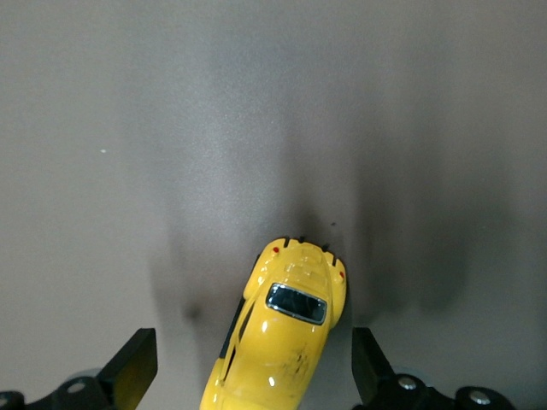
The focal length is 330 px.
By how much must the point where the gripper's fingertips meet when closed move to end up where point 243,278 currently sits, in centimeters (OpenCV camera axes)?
(-0.6, -2.7, 0.4)

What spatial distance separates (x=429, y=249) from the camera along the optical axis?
0.161 m

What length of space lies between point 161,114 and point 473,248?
0.538 feet

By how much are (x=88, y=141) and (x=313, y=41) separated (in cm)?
11.8

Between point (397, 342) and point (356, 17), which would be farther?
point (397, 342)

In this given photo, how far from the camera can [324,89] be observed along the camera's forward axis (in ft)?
0.500

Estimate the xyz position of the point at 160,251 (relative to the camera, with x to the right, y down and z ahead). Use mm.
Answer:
(-59, 22, 168)

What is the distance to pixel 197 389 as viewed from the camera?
0.179 metres

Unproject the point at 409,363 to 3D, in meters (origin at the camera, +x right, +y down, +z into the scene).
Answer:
(0.069, 0.080, 0.170)

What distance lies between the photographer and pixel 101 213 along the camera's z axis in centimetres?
16.7

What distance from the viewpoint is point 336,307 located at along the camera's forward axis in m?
0.144

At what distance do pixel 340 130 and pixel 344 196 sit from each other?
0.031 m

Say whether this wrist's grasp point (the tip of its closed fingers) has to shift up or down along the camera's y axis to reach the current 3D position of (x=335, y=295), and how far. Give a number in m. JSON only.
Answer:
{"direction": "up", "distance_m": 0.024}

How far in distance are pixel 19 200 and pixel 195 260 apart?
96 mm

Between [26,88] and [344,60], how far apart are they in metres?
0.153

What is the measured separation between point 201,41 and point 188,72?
0.015 m

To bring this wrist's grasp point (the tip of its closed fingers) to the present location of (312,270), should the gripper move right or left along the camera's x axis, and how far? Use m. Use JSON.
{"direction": "right", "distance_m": 0.026}

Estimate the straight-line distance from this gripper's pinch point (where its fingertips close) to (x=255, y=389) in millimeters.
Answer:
37

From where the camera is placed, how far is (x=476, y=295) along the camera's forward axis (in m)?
0.163

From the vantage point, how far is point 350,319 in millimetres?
168

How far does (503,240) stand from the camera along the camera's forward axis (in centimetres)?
15.8

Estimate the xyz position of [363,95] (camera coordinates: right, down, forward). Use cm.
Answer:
(4.0, -5.2, 15.2)

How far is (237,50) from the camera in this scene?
152mm
